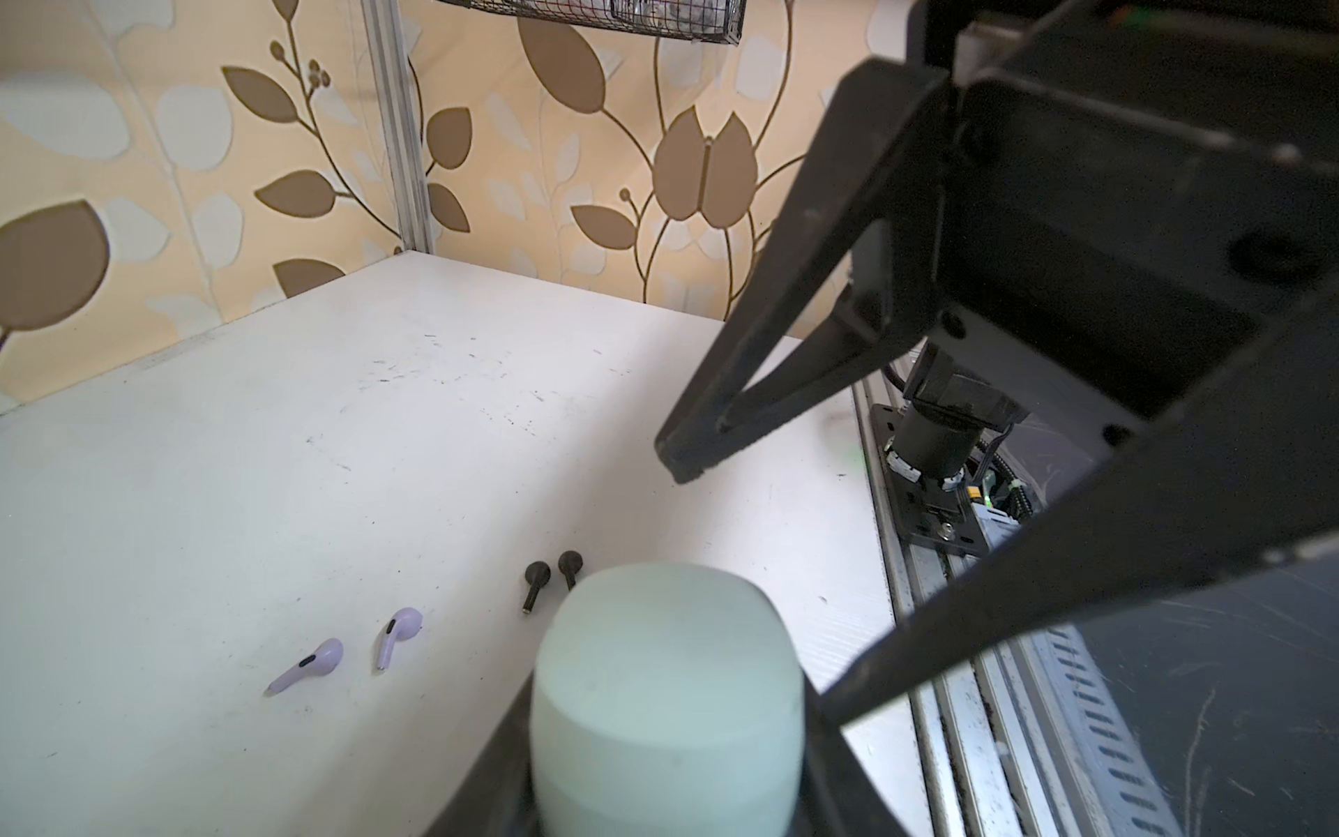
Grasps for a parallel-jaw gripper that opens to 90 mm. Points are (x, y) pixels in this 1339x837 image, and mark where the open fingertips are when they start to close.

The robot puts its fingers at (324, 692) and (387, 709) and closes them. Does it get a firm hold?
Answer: No

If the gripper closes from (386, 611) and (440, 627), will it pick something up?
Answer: Yes

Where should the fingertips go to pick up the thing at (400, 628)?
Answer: [[371, 635], [424, 649]]

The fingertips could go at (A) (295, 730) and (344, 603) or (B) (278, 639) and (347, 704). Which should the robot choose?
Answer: B

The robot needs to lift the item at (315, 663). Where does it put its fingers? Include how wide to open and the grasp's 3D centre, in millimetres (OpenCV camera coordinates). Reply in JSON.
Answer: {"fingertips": [[273, 703], [365, 625]], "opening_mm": 49, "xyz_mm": [-190, 125, 255]}

